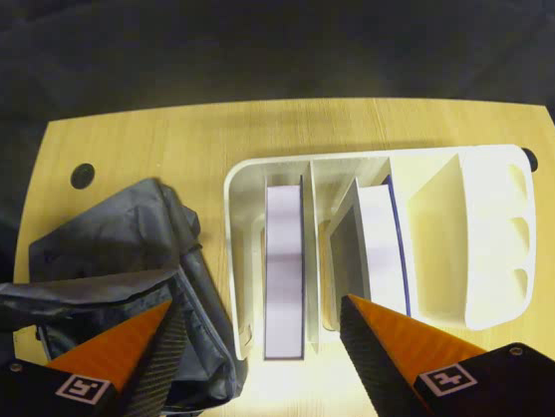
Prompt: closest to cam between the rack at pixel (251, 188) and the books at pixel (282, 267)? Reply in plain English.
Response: It's the books.

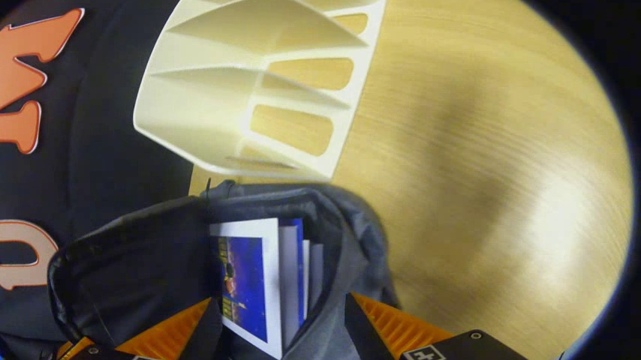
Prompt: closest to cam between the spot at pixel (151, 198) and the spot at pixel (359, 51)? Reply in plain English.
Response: It's the spot at pixel (359, 51).

